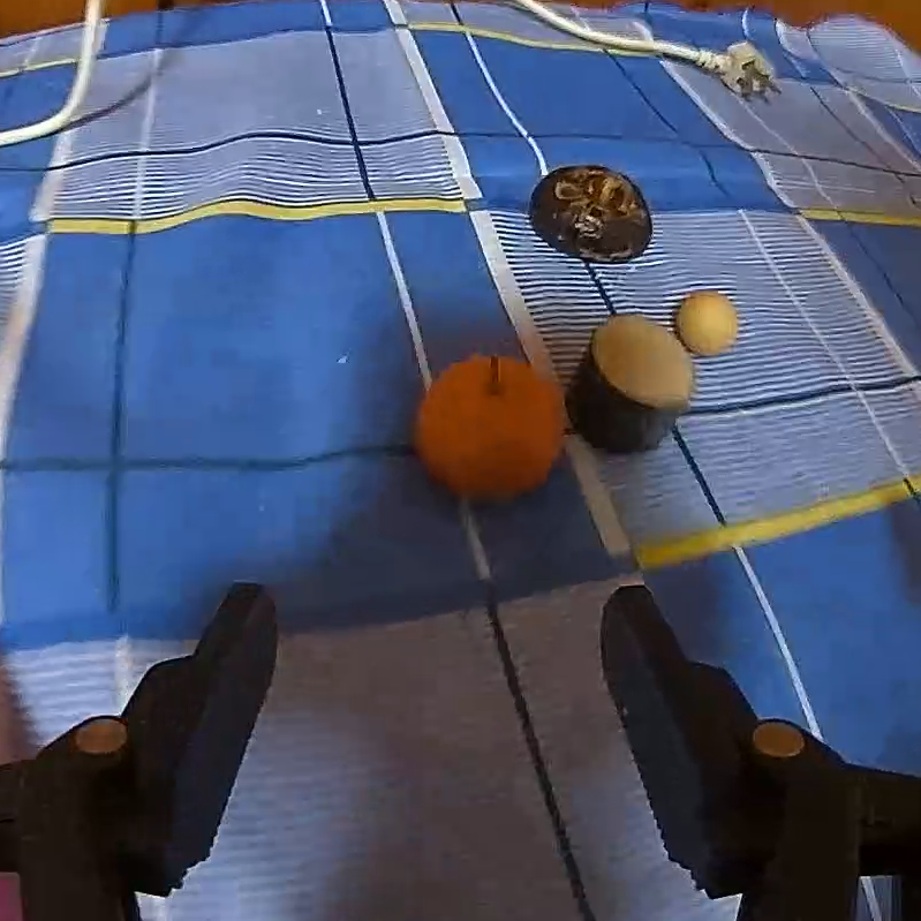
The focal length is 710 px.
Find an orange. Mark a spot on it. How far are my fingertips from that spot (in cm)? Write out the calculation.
Where the fingertips would meet: pixel (434, 593), depth ~ 13.1 cm
Orange: pixel (489, 421), depth ~ 17.6 cm
Forward = object depth - fingertip depth = 17.6 - 13.1 = 4.5 cm
Right of the fingertips ~ 1.4 cm
Down from the fingertips ~ -3.2 cm
Distance = sqrt(forward**2 + right**2 + down**2) = sqrt(4.5**2 + 1.4**2 + (-3.2)**2) = 5.7 cm
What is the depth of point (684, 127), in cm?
34.6
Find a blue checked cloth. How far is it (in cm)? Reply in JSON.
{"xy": [163, 332], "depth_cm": 21.2}
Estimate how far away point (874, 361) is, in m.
0.261
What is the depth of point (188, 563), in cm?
16.6
